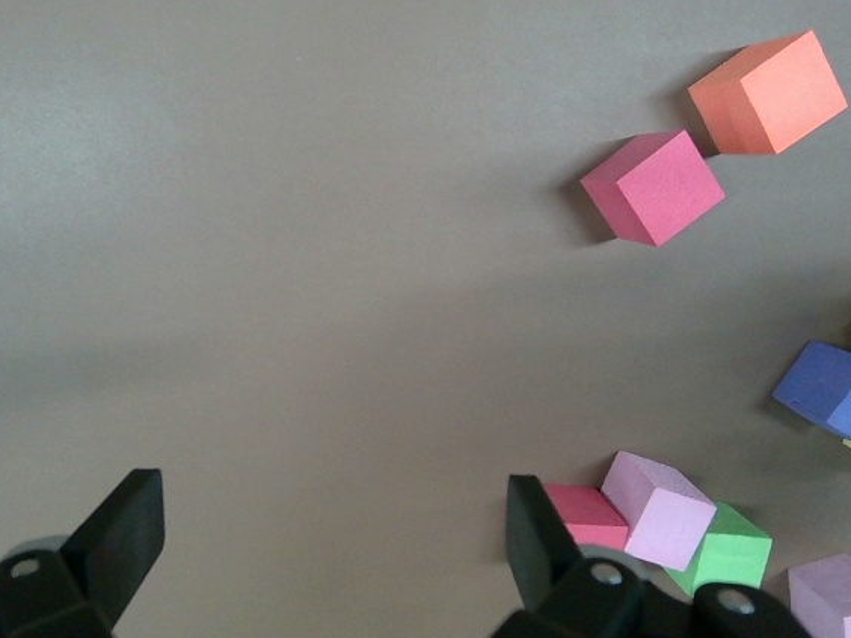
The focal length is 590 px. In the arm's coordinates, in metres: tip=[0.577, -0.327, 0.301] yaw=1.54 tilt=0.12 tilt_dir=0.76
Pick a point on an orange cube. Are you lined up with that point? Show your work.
Orange cube: pixel (776, 91)
Going straight down, the gripper lands at: (326, 294)
Error right in the picture ≈ 0.317 m
Error up in the picture ≈ 0.146 m
Picture right, in the arm's axes = (cos(yaw), sin(yaw)) = (cos(1.54), sin(1.54)) = (0.031, 1.000)
Picture up, in the arm's axes = (-sin(yaw), cos(yaw)) = (-1.000, 0.031)
Move = error right × picture right + error up × picture up = 0.317 × (0.031, 1.000) + 0.146 × (-1.000, 0.031) = (-0.136, 0.322) m
New position = tip + move = (0.577, -0.327) + (-0.136, 0.322) = (0.441, -0.005) m
Distance to move = √((-0.136)² + 0.322²) = 0.350 m
Lined up (within 0.02 m)? 0.350 ≥ 0.02, so no
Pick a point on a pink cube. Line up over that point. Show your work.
Pink cube: pixel (655, 186)
Going straight down, the gripper lands at: (326, 294)
Error right in the picture ≈ 0.234 m
Error up in the picture ≈ 0.082 m
Picture right, in the arm's axes = (cos(yaw), sin(yaw)) = (cos(1.54), sin(1.54)) = (0.031, 1.000)
Picture up, in the arm's axes = (-sin(yaw), cos(yaw)) = (-1.000, 0.031)
Move = error right × picture right + error up × picture up = 0.234 × (0.031, 1.000) + 0.082 × (-1.000, 0.031) = (-0.075, 0.237) m
New position = tip + move = (0.577, -0.327) + (-0.075, 0.237) = (0.502, -0.090) m
Distance to move = √((-0.075)² + 0.237²) = 0.249 m
Lined up to begin with (within 0.02 m)? 0.249 ≥ 0.02, so no
